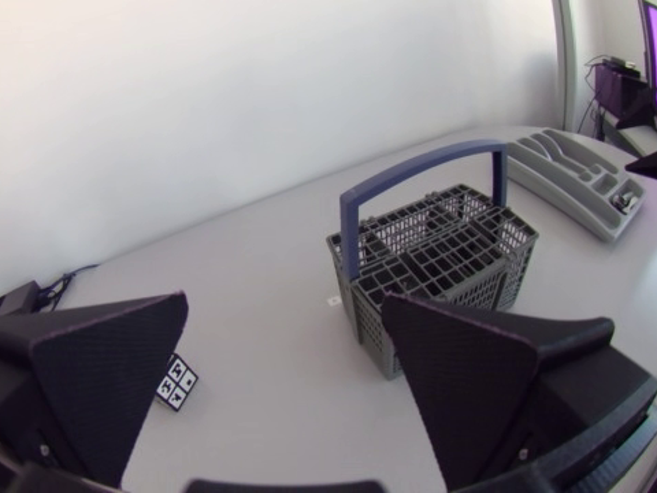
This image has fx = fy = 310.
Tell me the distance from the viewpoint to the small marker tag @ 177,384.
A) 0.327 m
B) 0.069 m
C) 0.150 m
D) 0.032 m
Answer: A
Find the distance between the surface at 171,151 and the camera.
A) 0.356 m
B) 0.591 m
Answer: B
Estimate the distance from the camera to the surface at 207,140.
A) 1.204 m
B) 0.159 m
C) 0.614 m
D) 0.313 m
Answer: C
